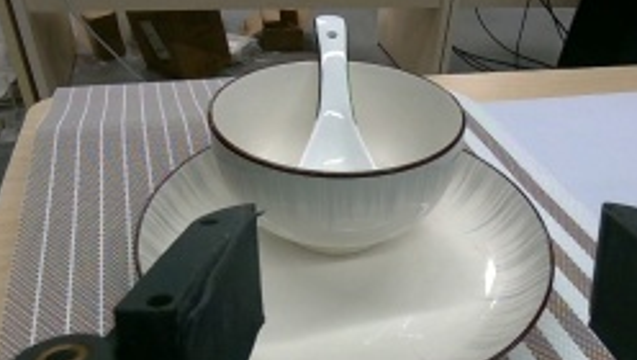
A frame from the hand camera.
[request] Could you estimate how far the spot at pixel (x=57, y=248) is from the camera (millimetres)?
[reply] 285 mm
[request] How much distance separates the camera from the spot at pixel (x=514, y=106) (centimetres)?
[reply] 42.5 cm
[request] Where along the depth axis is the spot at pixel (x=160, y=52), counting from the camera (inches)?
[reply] 74.9 in
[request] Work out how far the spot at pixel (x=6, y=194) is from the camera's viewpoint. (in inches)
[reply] 13.6 in
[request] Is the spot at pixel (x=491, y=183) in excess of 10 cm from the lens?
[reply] Yep
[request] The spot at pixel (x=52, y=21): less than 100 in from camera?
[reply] Yep
